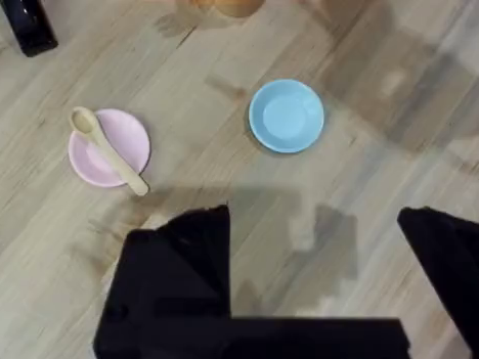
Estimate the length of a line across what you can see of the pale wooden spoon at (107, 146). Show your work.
Real size ~ 10.9 cm
Opposite edges: (71, 110), (149, 187)
Apparent size = sqrt((149 - 71)**2 + (187 - 110)**2) = 110 px
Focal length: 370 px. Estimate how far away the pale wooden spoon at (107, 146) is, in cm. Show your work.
Depth = focal length * real size / apparent size = 370 * 10.9 / 110 = 36.7 cm
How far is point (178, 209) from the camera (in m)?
0.38
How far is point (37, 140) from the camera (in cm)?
37.9
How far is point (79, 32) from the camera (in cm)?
39.5
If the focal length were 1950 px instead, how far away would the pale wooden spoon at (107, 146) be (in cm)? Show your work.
Depth = focal length * real size / apparent size = 1950 * 10.9 / 110 = 193.2 cm
